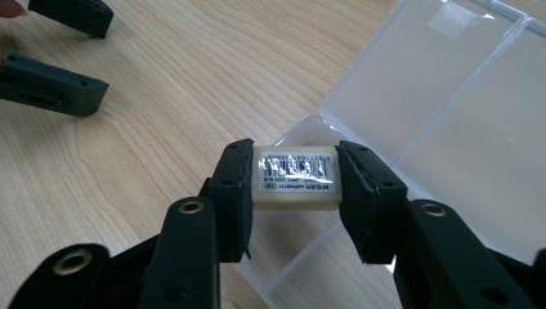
(1) How far would I have to move to get from the surface at (428, 89) to the surface at (238, 161) in a straight line? Report lengths in millimetres.
Solution: 86 mm.
(2) Depth of the surface at (453, 93) from the viewer? Report lengths in millimetres.
Solution: 111 mm.
(3) In terms of distance from the camera, does the surface at (392, 90) exceed the surface at (122, 161)?
Solution: No.
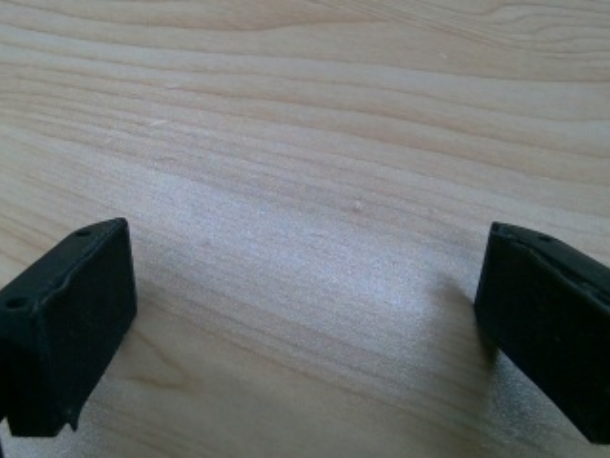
(4) How far would I have to move to get from the surface at (23, 212) to the surface at (504, 105) in a straight line? Report lengths in millimetres.
Solution: 146 mm.
(5) Depth of the surface at (100, 172) from the viewer? Report lengths in millimetres.
Solution: 113 mm.
(6) In terms of distance from the camera, does the surface at (23, 212) exceed the surface at (467, 63)?
Solution: No.
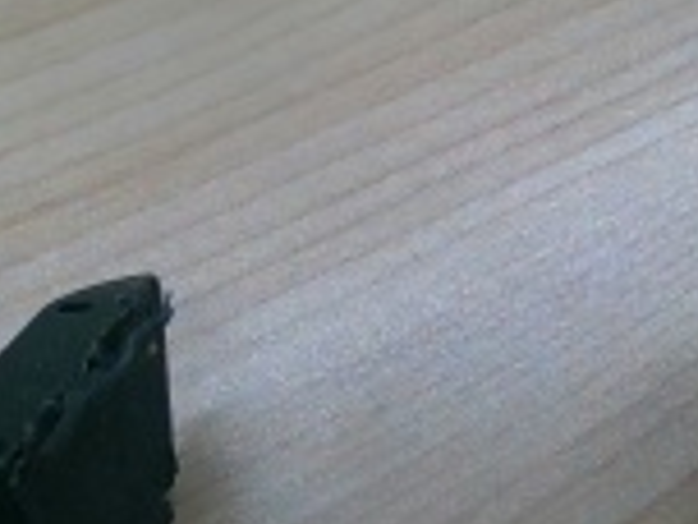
(7) How far would I have to move to get from the surface at (571, 121) to the surface at (636, 319) in a straight line? Report lengths in millimetres.
Solution: 30 mm.
(8) Depth of the surface at (571, 121) from the viewer? Report lengths in millimetres.
Solution: 131 mm.
(9) In terms of distance from the camera, does the surface at (557, 57) exceed the surface at (199, 489)?
Solution: Yes.
